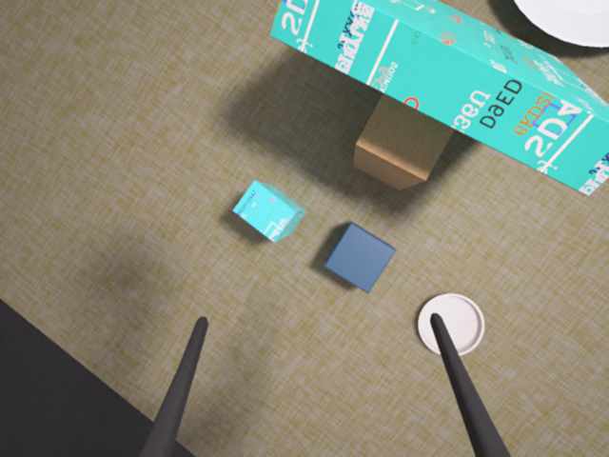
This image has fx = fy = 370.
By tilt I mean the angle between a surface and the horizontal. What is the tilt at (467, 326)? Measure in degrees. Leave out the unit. 0
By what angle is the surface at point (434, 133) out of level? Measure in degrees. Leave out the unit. 0
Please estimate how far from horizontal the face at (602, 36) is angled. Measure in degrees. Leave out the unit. 36
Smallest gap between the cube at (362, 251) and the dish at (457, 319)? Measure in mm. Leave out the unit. 53
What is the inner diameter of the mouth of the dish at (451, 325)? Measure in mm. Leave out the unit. 52
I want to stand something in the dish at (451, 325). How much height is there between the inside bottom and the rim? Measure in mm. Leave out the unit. 6
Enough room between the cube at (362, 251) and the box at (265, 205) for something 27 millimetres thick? Yes
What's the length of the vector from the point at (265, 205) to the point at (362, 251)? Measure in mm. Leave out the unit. 88
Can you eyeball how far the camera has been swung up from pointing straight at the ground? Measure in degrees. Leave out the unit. 7
